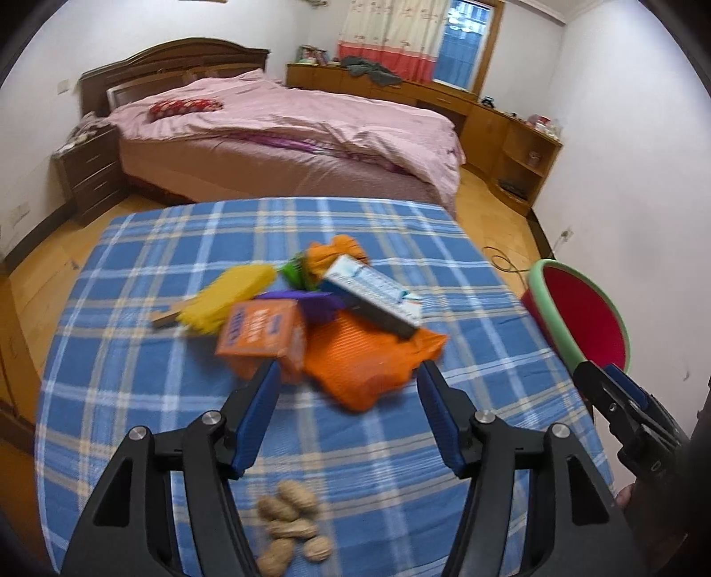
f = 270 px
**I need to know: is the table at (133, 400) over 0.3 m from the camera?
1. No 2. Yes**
1.

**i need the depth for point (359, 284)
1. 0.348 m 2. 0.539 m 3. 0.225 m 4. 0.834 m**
3.

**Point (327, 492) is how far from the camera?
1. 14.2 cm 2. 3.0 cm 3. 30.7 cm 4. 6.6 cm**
1.

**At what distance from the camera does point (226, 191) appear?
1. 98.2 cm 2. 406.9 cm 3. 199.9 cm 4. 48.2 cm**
1.

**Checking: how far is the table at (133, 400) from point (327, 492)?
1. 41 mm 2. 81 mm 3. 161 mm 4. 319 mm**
3.

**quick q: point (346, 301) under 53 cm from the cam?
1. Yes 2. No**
1.

